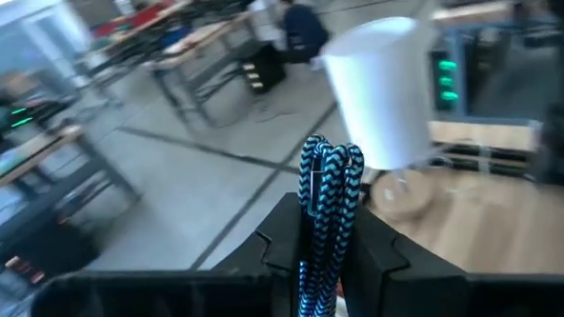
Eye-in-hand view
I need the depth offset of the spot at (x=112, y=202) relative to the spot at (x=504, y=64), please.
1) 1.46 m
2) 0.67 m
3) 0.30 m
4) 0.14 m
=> 2
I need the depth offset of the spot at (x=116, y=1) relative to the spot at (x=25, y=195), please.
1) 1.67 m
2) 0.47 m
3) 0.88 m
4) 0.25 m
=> 1
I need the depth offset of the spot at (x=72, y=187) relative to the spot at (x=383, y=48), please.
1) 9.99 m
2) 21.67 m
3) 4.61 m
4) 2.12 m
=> 4
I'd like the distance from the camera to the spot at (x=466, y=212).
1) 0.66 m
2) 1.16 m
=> 1
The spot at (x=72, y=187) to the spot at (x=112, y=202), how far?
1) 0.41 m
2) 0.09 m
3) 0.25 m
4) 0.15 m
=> 1
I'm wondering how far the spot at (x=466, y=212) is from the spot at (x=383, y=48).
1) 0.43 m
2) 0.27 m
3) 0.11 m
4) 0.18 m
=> 1
